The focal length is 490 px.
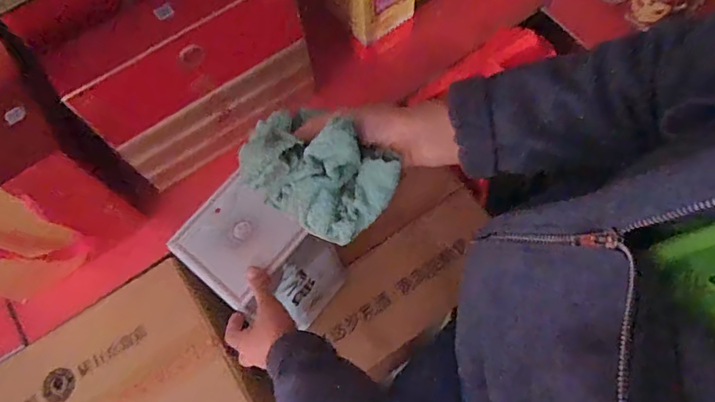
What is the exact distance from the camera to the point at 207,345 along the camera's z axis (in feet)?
2.421

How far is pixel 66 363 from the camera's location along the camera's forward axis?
0.747m

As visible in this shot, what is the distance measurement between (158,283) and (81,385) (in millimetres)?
183

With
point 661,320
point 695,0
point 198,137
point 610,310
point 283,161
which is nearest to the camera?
point 661,320

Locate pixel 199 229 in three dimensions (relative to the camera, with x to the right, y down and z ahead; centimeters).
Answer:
(-18.6, 3.4, 57.9)

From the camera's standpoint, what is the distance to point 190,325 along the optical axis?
29.34 inches

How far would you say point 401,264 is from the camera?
0.834m

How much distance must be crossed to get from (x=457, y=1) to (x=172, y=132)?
2.050 ft

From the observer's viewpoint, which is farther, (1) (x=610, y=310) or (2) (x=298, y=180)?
(2) (x=298, y=180)

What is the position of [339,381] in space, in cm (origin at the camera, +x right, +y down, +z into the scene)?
(-1.5, 15.3, 41.8)

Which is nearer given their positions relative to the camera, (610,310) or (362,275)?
(610,310)

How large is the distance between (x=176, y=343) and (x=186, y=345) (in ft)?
0.050

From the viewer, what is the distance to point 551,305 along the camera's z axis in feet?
0.929

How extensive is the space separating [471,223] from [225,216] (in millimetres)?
421

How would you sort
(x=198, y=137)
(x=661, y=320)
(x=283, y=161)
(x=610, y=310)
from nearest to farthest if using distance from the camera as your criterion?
(x=661, y=320) → (x=610, y=310) → (x=283, y=161) → (x=198, y=137)

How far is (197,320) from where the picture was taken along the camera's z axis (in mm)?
746

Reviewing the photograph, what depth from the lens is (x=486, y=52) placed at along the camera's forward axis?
0.876 meters

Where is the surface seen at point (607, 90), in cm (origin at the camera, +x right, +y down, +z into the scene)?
(18.7, -8.2, 36.7)

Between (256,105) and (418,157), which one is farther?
(256,105)

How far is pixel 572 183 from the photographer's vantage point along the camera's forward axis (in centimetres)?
39.4

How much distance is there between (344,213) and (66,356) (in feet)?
1.910

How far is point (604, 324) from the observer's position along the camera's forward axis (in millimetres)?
245
